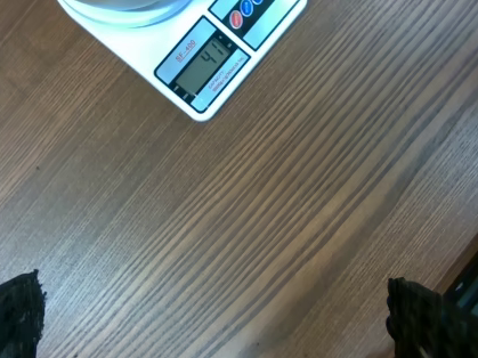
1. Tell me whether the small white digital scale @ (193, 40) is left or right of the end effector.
I'm going with left.
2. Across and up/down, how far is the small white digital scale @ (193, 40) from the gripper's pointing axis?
Shift 3 centimeters left and 3 centimeters up.
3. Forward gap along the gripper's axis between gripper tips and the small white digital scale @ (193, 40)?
26 centimeters from the fingertips.
